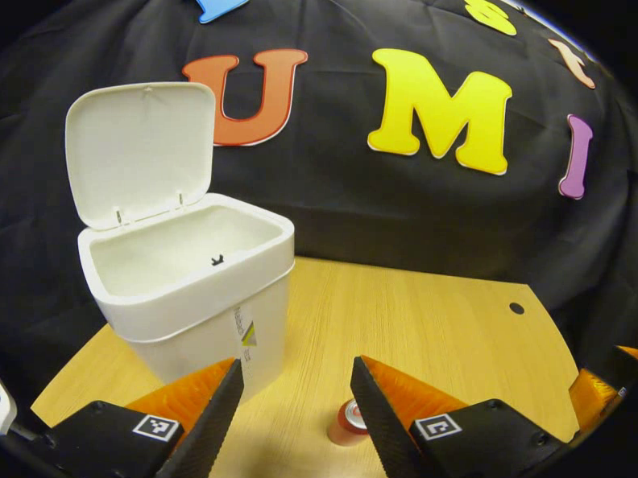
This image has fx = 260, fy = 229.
Of the wooden table at x=434, y=331 and the pop can at x=347, y=421, is the latter farther from the camera? (Y/N) Answer: N
Guess how far the garbage bin at x=192, y=284 is from the lens. Use m. Round it. Answer: Approximately 0.16 m
Looking from the camera, how much further away is pixel x=265, y=122 than pixel x=250, y=265, in m? Round it. Answer: Approximately 0.28 m
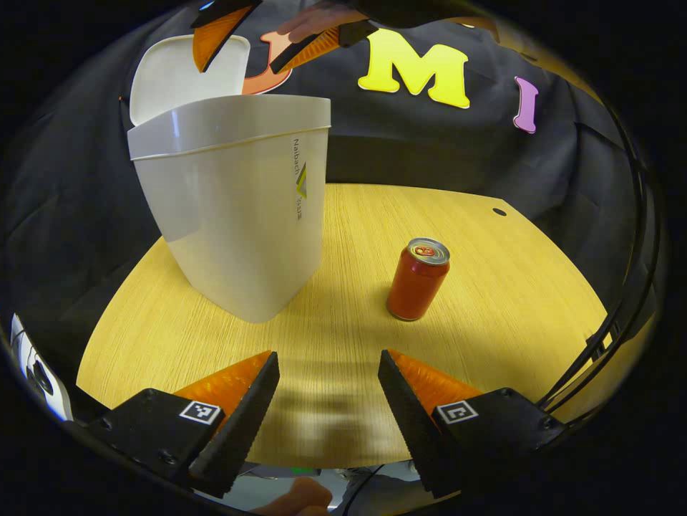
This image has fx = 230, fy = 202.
Of pixel x=258, y=274 and the white bin at x=236, y=208, is the latter farther from the camera? (Y/N) Answer: N
Guess how far pixel x=484, y=333 is from the lens. Use m. Round it. Answer: Approximately 0.27 m
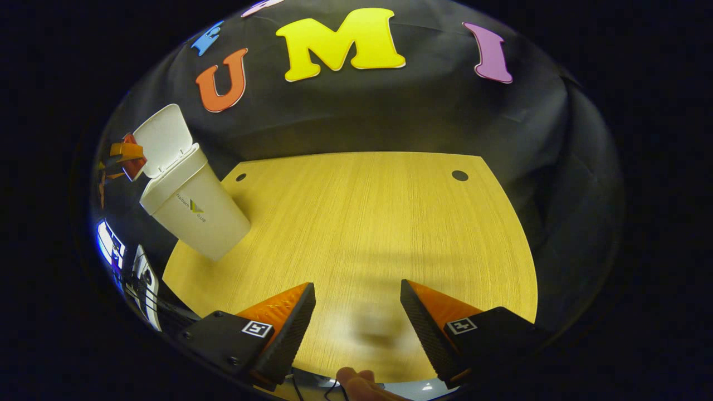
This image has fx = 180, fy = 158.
Of pixel x=491, y=287 and the table at x=367, y=223, is the latter farther from the camera? (Y/N) Answer: Y
Guess how far pixel x=391, y=133 is from the lens. Use m. Round it. Answer: Approximately 0.53 m
